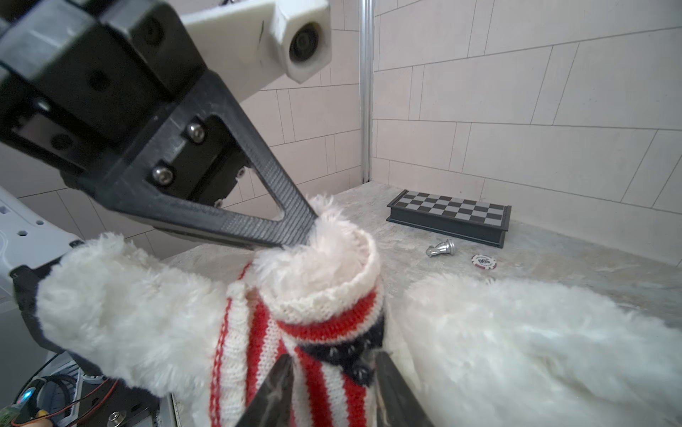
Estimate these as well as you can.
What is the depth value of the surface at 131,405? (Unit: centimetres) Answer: about 26.6 cm
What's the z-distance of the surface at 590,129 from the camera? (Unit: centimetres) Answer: about 45.7 cm
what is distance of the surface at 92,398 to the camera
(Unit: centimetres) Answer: about 27.0 cm
